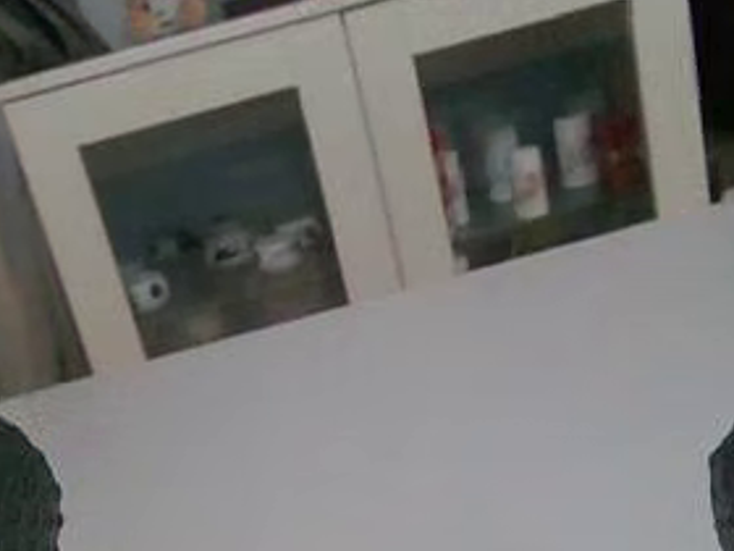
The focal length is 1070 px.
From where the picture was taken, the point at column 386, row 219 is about 1087 millimeters away.
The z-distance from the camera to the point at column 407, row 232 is 1094 millimeters.
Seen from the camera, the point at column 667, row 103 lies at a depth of 1119 millimeters.
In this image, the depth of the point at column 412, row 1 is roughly 1048 millimeters.
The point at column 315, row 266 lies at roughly 1093 millimeters from the camera.
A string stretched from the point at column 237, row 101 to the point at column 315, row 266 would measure 183 millimeters.
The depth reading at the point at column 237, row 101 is 1023 millimeters.
